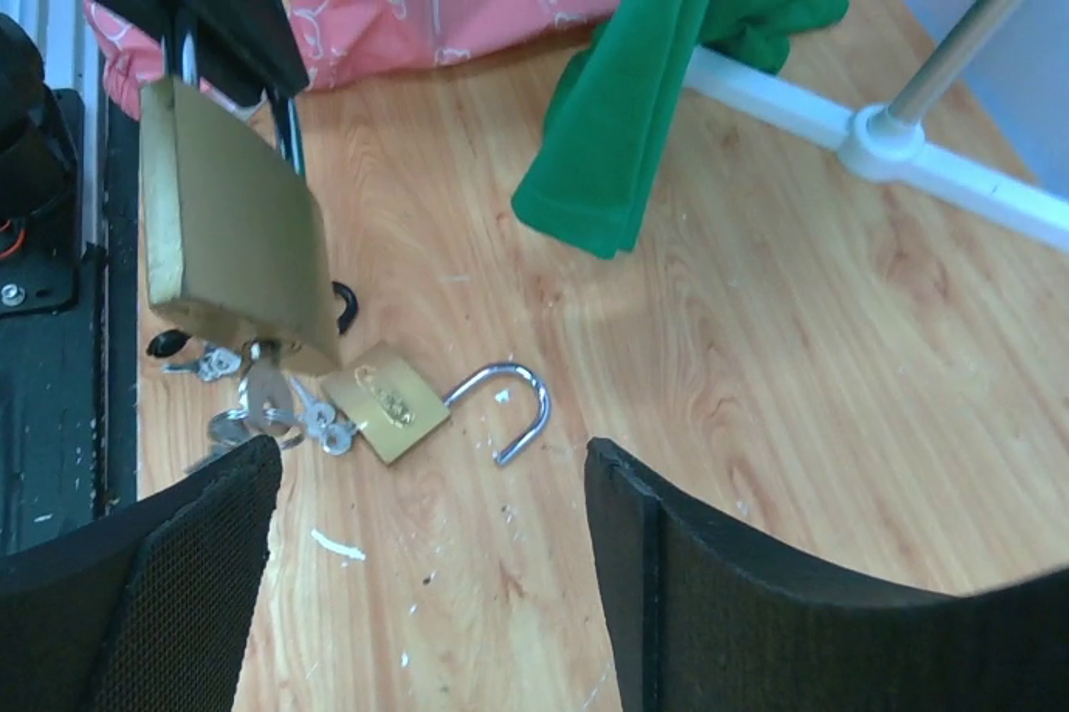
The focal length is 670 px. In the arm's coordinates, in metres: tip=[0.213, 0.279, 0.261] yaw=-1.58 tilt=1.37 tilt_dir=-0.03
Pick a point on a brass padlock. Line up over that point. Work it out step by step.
Brass padlock: pixel (240, 290)
Spot straight below the gripper: (406, 617)
Error right in the picture ≈ -0.040 m
Error up in the picture ≈ 0.024 m
Picture right, in the arm's axes = (cos(yaw), sin(yaw)) = (cos(-1.58), sin(-1.58)) = (-0.009, -1.000)
Picture up, in the arm's axes = (-sin(yaw), cos(yaw)) = (1.000, -0.009)
Move = error right × picture right + error up × picture up = -0.040 × (-0.009, -1.000) + 0.024 × (1.000, -0.009) = (0.024, 0.040) m
Goal = tip + move = (0.213, 0.279) + (0.024, 0.040) = (0.237, 0.319) m
Distance to move = √(0.024² + 0.040²) = 0.047 m
Lined up already (within 0.02 m)? 0.047 ≥ 0.02, so no
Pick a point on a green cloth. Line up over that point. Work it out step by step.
Green cloth: pixel (583, 192)
Spot straight below the gripper: (406, 617)
Error right in the picture ≈ 0.071 m
Error up in the picture ≈ 0.162 m
Picture right, in the arm's axes = (cos(yaw), sin(yaw)) = (cos(-1.58), sin(-1.58)) = (-0.009, -1.000)
Picture up, in the arm's axes = (-sin(yaw), cos(yaw)) = (1.000, -0.009)
Move = error right × picture right + error up × picture up = 0.071 × (-0.009, -1.000) + 0.162 × (1.000, -0.009) = (0.161, -0.072) m
Goal = tip + move = (0.213, 0.279) + (0.161, -0.072) = (0.374, 0.207) m
Distance to move = √(0.161² + (-0.072)²) = 0.176 m
Lined up already (within 0.02 m)? 0.176 ≥ 0.02, so no
